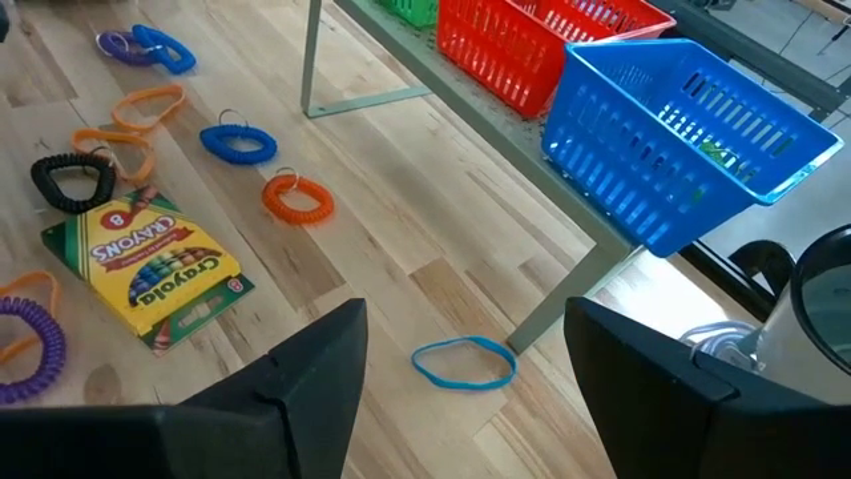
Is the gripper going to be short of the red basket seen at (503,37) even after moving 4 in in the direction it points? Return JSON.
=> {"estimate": true}
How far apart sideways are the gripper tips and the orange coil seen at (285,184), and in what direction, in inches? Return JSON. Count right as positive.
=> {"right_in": -5.4}
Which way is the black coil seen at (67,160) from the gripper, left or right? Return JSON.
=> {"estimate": "left"}
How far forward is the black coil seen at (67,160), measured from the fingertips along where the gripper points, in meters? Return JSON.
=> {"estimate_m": 0.216}
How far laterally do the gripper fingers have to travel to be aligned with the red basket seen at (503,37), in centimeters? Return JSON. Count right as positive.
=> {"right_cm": 3.1}
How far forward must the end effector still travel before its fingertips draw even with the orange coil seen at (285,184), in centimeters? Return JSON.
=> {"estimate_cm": 25.8}
